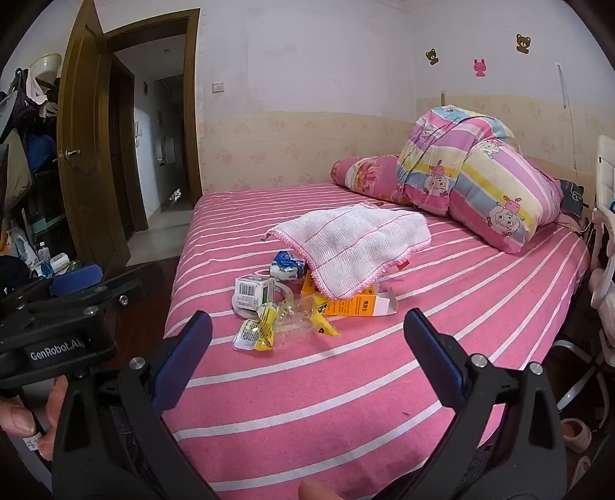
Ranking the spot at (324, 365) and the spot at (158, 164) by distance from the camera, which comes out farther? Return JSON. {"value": "spot at (158, 164)"}
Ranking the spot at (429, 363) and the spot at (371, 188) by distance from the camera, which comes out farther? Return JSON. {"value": "spot at (371, 188)"}
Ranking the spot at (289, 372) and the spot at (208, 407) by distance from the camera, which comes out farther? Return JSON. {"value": "spot at (289, 372)"}
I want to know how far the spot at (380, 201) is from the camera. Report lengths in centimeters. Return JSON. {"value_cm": 100.4}
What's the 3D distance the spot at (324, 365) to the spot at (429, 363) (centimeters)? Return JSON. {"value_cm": 20.2}
